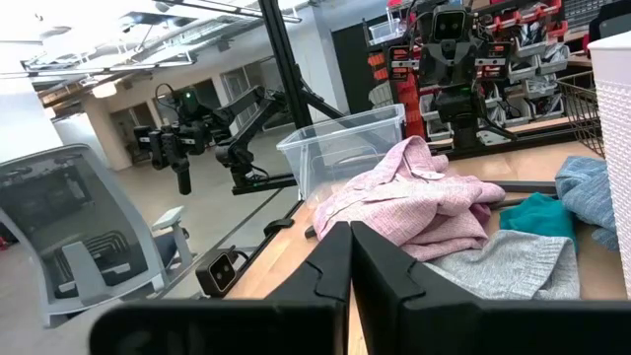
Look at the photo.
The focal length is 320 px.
To move the teal cloth at (539, 217) away from the middle of the image, do I slide it left or right? right
To drag the grey cloth at (523, 267) toward the centre of the photo, which way should it be pulled, left or right? left
If the image were flipped top to bottom before planning, on which side, left or right, would the grey cloth at (523, 267) appear? right
